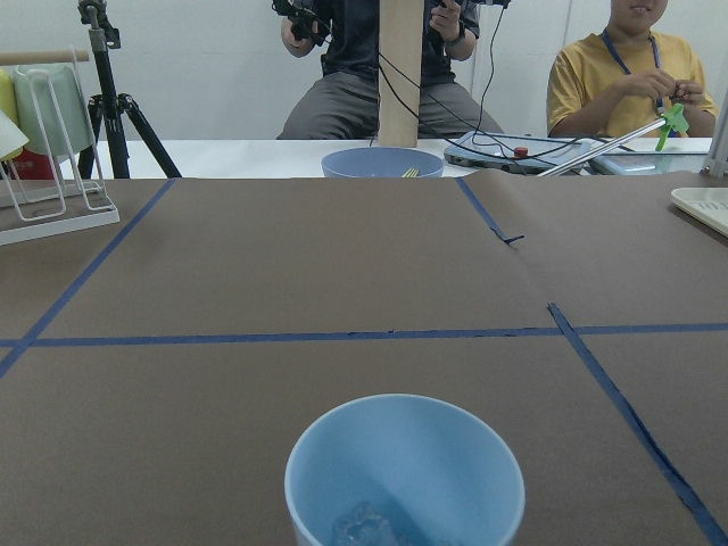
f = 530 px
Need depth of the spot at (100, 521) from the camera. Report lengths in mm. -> 253 millimeters.
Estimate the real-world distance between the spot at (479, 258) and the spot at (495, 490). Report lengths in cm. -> 34.9 centimeters.
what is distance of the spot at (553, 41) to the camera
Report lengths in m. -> 2.504 meters.
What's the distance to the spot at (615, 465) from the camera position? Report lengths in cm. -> 28.5 centimeters.
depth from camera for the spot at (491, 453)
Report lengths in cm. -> 19.0 centimeters.
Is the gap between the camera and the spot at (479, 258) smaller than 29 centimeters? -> No.
